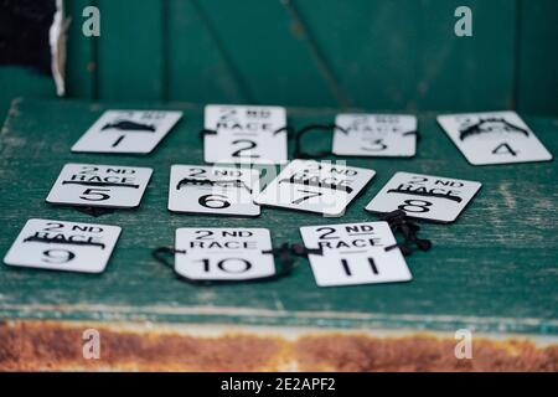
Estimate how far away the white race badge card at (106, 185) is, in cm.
192.5
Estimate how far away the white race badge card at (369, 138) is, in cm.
221.5
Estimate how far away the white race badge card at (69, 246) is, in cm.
168.4
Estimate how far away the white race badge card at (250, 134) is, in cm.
216.8
